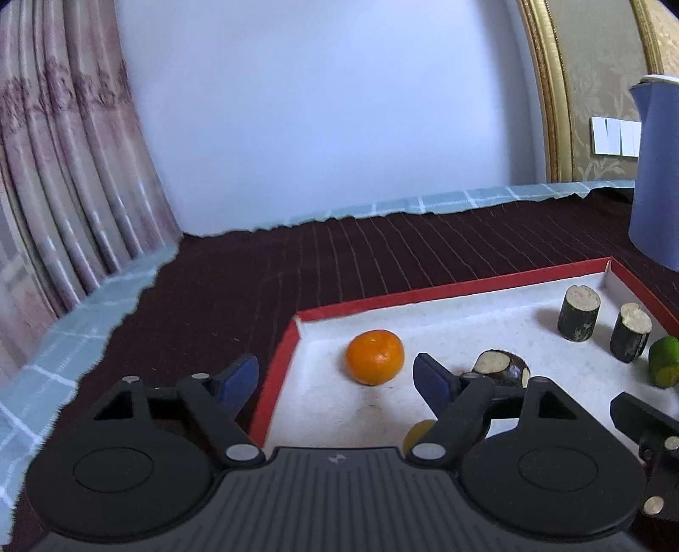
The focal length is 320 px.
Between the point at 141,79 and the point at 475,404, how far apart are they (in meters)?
1.28

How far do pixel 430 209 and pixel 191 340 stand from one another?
427 mm

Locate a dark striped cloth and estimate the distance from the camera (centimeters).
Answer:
[339, 263], 41.4 centimeters

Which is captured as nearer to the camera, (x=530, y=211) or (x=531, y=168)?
(x=530, y=211)

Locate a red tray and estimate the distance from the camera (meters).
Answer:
(450, 291), 0.258 meters

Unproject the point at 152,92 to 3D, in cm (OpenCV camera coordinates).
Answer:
(-64.4, -66.5, 82.4)

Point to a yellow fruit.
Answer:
(418, 433)

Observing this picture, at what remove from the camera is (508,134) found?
0.66m

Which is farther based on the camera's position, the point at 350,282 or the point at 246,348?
the point at 350,282

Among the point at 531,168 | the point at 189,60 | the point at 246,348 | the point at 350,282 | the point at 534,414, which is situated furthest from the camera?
the point at 189,60

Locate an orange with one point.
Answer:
(375, 356)

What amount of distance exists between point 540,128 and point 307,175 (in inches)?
25.50

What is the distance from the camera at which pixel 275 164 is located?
2.893ft

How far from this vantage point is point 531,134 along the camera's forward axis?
2.080 ft

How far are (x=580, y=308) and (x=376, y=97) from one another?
2.375 feet

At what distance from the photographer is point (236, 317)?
36.1 cm

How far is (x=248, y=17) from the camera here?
0.64 metres

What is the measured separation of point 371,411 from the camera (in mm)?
211

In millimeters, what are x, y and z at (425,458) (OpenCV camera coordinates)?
(19, 37, 58)

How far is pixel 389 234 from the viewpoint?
459 mm

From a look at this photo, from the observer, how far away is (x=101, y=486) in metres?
0.04
